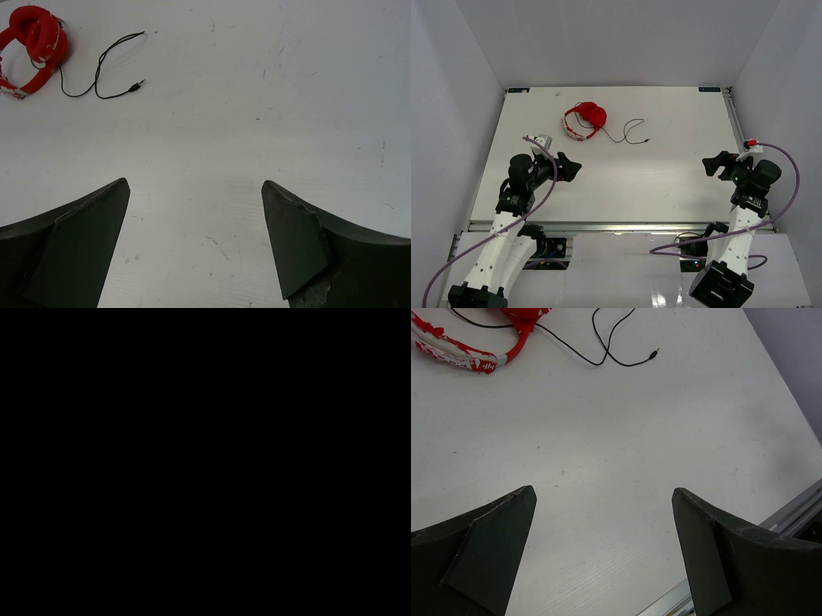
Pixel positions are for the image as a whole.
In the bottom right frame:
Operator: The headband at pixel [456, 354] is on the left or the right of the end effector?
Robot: Left, no doubt.
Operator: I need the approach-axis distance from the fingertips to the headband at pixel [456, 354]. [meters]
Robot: 0.199 m.
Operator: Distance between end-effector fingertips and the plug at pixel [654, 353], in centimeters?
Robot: 40.1 cm.
